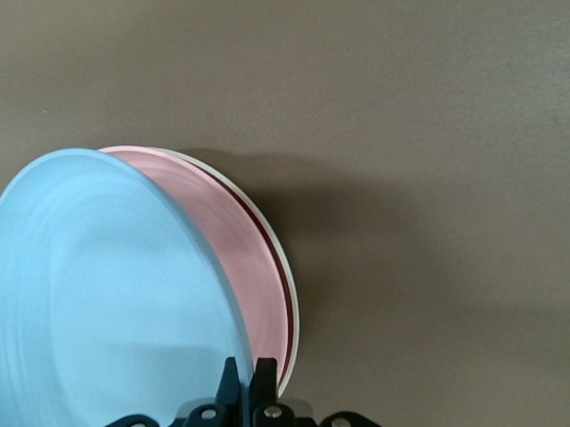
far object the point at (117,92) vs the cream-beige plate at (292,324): point at (117,92)
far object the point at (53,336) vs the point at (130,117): point at (130,117)
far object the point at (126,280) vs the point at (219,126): point at (219,126)
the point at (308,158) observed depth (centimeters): 23
